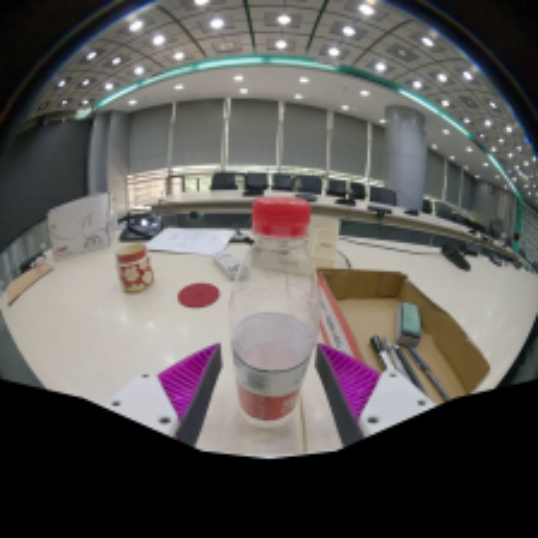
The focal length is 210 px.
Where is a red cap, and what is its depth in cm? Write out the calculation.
Location: (272, 217)
Edge pixels: (281, 198), (281, 236)
Apparent size = 236 - 198 = 38 px
True size: about 2.0 cm
Distance from the camera = focal length * true size / apparent size = 210 * 2.0 / 38 = 11.1 cm
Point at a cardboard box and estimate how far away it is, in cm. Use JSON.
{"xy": [356, 306], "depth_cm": 40.7}
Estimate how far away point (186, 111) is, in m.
3.723
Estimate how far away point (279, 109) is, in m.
4.123
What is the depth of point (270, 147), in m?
4.555
